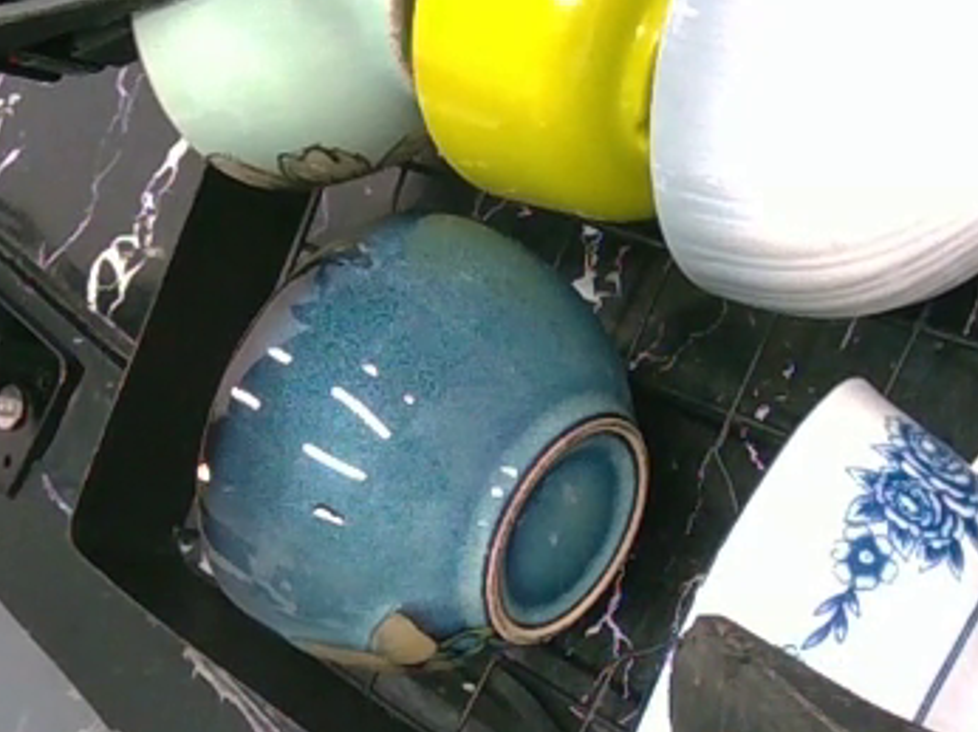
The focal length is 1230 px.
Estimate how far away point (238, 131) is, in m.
0.326
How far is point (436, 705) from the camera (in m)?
0.400
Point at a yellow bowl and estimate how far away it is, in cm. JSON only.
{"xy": [541, 1], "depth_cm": 27.0}
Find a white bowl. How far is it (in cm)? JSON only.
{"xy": [914, 29], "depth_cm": 21.7}
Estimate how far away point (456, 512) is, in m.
0.272
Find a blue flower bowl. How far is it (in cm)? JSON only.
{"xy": [425, 450], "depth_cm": 27.1}
